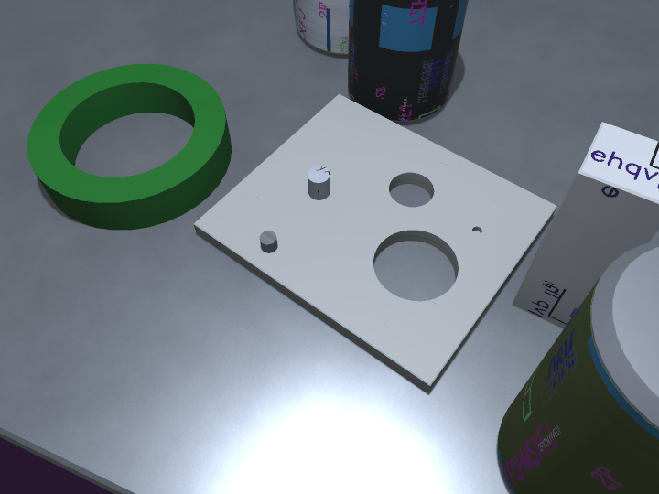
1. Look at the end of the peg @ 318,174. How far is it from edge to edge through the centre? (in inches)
0.5
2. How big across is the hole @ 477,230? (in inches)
0.2
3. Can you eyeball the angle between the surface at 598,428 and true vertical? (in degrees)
0
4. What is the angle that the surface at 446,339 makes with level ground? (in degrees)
0
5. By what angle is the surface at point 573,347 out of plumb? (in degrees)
0
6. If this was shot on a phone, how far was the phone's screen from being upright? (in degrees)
56
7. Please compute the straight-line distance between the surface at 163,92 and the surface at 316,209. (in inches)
5.0
